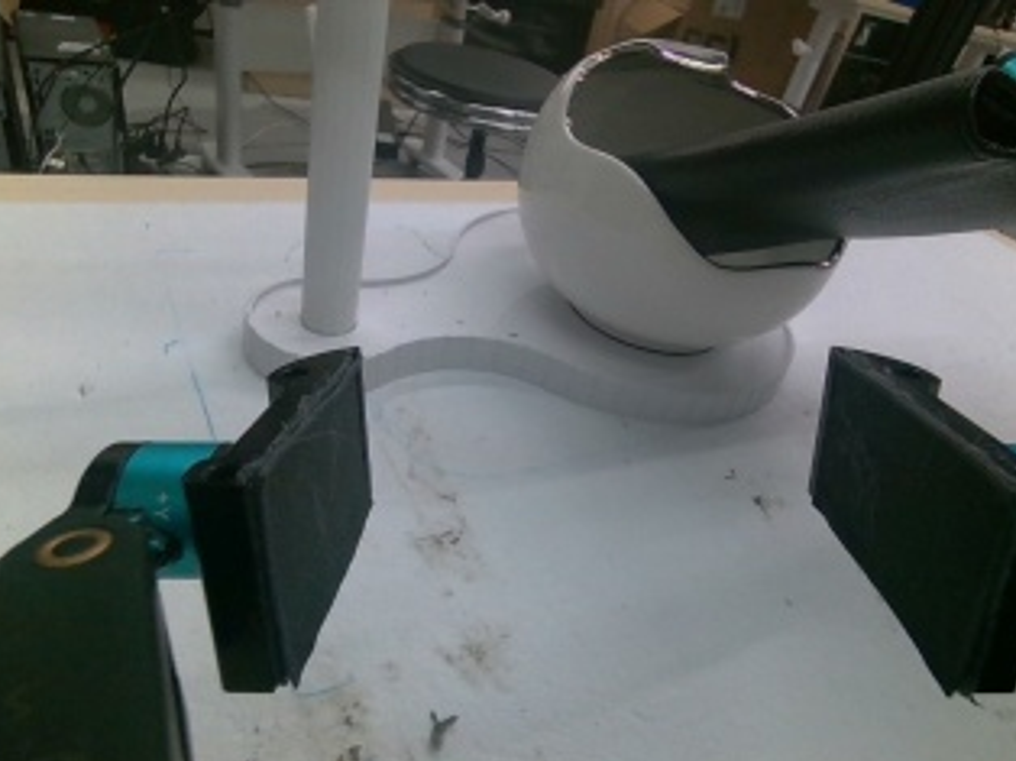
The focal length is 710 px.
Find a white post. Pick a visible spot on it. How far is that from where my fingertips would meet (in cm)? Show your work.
Where the fingertips would meet: at (591, 435), depth ≈ 11.4 cm
White post: at (328, 276), depth ≈ 24.3 cm
Forward = object depth - fingertip depth = 24.3 - 11.4 = 12.9 cm
Right of the fingertips ≈ -8.0 cm
Down from the fingertips ≈ -4.6 cm
Distance = √(forward² + right² + down²) = √(12.9² + (-8.0)² + (-4.6)²) = 15.9 cm
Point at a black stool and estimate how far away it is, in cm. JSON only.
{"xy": [477, 89], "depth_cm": 106.9}
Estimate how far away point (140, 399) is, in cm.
22.6
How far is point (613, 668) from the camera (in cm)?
18.8
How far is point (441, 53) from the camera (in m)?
1.187
